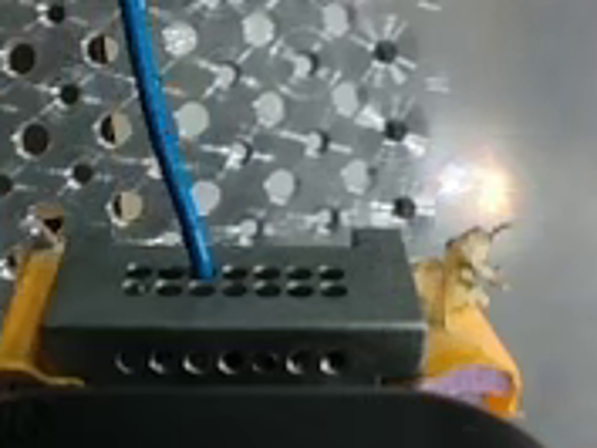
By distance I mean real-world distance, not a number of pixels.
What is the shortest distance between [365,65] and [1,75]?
3.59 inches

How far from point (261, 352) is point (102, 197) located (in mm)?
149

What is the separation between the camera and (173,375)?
0.111 metres

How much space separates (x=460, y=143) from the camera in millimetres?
265

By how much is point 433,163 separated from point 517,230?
1.14 inches

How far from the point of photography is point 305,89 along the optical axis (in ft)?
0.843

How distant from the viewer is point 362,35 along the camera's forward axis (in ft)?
0.846

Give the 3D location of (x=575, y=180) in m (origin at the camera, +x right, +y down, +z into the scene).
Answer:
(0.072, -0.011, 0.271)

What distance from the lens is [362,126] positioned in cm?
26.0

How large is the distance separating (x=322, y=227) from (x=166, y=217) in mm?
40

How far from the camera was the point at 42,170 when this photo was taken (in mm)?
248

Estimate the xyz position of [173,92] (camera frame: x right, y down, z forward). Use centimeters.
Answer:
(-3.1, -3.3, 25.2)

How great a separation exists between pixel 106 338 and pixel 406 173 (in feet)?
0.536

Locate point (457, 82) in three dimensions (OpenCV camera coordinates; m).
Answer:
(0.041, -0.036, 0.263)

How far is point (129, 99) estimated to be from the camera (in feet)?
0.820

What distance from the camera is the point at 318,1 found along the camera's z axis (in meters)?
0.255

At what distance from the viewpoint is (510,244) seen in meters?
0.270

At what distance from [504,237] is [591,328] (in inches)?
1.37
